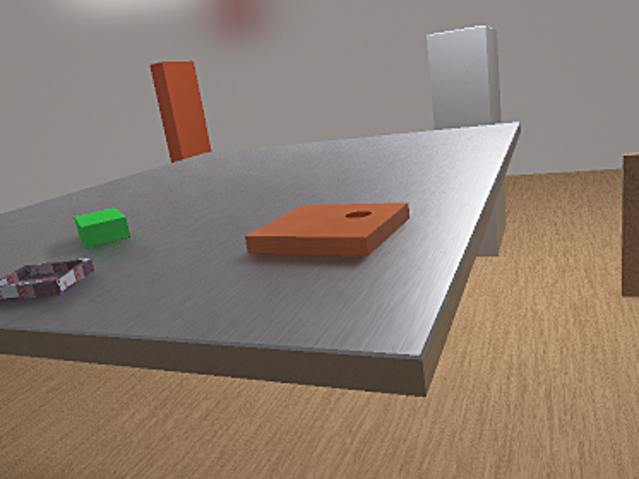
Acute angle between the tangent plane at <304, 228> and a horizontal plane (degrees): 1
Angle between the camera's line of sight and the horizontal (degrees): 16
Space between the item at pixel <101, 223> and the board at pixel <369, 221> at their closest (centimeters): 23.6
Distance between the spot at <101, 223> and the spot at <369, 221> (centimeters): 38.2
